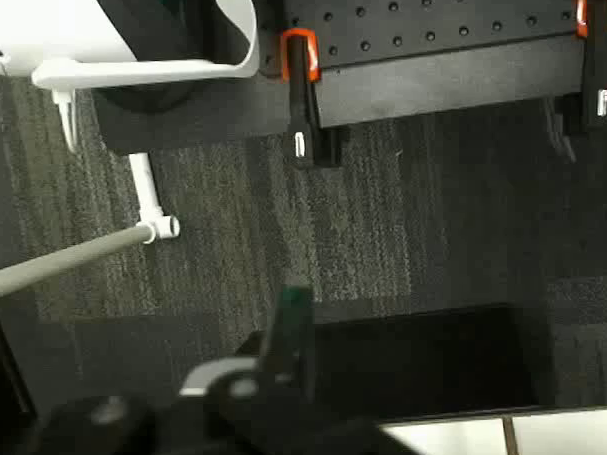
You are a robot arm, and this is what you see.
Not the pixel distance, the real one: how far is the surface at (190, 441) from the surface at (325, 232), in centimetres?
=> roughly 126 cm
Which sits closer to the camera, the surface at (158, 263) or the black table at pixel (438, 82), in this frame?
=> the black table at pixel (438, 82)
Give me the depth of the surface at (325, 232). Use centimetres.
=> roughly 137 cm
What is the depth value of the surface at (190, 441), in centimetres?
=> roughly 11 cm
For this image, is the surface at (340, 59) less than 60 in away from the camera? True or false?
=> true
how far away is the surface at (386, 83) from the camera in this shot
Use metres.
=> roughly 0.57 m
